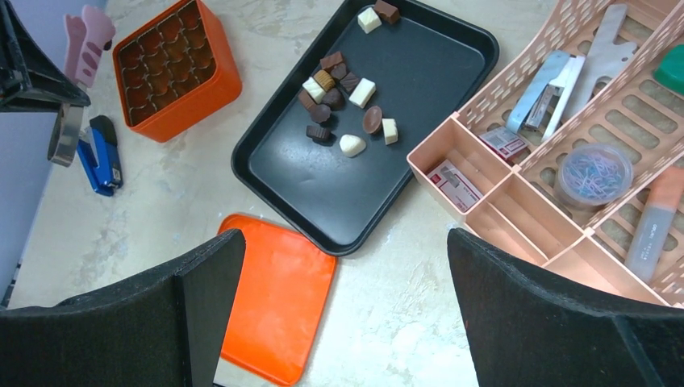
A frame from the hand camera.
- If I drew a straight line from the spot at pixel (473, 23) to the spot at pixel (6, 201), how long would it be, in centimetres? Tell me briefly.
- I'd say 85.6 centimetres.
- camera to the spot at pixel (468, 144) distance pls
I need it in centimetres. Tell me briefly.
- It's 37.6 centimetres away.
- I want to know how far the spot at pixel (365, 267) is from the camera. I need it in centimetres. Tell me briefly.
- 43.8 centimetres or so.
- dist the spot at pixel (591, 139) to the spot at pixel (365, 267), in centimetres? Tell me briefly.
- approx 29.7 centimetres
